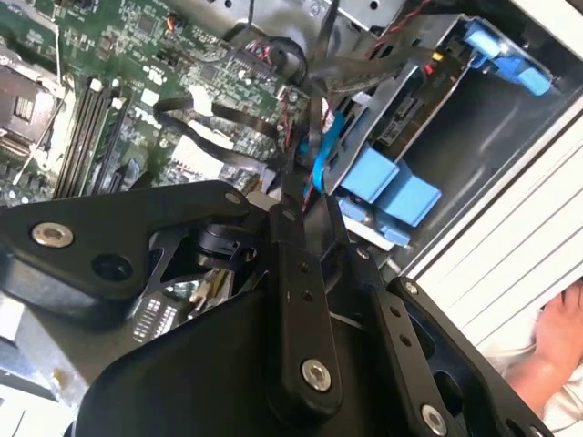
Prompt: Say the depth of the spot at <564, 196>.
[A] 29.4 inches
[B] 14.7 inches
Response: B

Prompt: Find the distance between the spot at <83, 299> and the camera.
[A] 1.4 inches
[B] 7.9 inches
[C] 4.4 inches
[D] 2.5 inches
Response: D

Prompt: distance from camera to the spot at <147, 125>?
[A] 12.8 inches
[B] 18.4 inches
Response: A

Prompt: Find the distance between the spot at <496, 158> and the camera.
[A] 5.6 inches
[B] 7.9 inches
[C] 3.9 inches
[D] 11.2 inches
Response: B

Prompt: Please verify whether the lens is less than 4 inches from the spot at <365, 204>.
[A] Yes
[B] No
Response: B

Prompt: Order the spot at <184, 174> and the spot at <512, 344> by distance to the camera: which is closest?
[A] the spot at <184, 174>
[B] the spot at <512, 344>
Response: A

